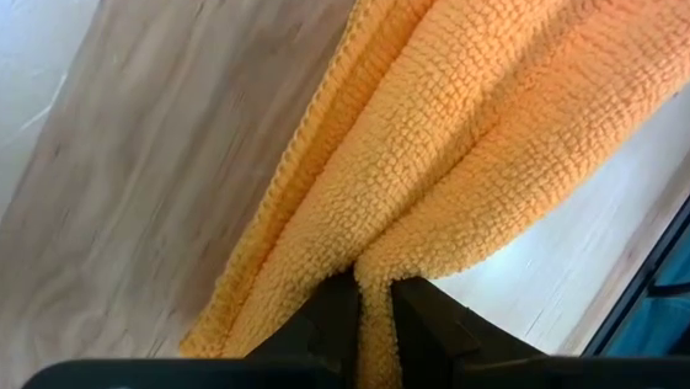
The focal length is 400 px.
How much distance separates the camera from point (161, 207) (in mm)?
72

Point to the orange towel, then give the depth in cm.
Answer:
(383, 261), 8.5 cm

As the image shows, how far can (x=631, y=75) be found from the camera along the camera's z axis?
0.084 meters

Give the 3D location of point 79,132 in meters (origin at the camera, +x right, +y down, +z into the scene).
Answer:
(-0.044, -0.010, 0.065)

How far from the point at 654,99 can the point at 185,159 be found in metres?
0.094

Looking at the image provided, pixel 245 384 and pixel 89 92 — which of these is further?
pixel 89 92

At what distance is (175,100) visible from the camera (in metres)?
0.069

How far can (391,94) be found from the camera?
8.1cm

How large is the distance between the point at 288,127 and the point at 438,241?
3.9 centimetres

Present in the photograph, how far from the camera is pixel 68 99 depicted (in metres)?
0.063

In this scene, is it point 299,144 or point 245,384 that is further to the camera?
point 299,144

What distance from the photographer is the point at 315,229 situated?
0.270 ft

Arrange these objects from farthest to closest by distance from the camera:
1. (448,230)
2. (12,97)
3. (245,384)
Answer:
(448,230)
(12,97)
(245,384)

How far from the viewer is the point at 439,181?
8.9 cm

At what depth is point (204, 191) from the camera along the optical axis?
75 millimetres

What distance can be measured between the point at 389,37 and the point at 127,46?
4.7 centimetres

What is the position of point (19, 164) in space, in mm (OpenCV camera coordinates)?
(-54, -5, 63)

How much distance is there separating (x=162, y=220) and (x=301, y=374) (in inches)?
2.00
